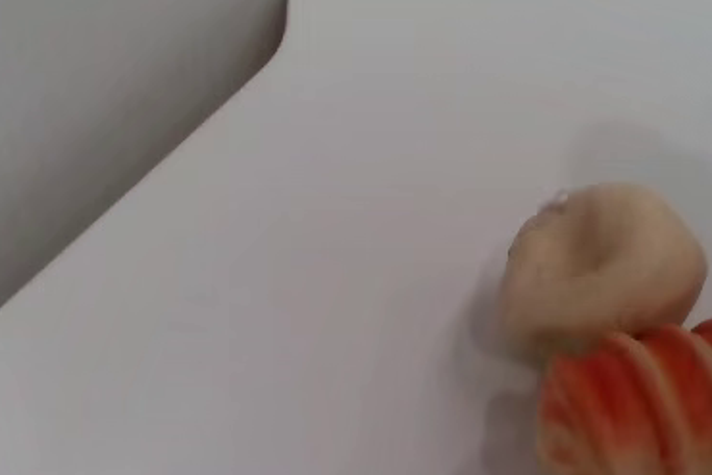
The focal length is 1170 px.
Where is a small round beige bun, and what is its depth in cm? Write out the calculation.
Pixel: (607, 258)
Edge pixels: (501, 291), (694, 238)
Apparent size = sqrt((694 - 501)^2 + (291 - 238)^2) = 200 px
Actual size ≈ 5.8 cm
Depth = focal length * actual size / apparent size = 1170 * 5.8 / 200 = 33.9 cm
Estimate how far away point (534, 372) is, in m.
0.361
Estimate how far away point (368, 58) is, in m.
0.430
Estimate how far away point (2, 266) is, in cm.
38.7
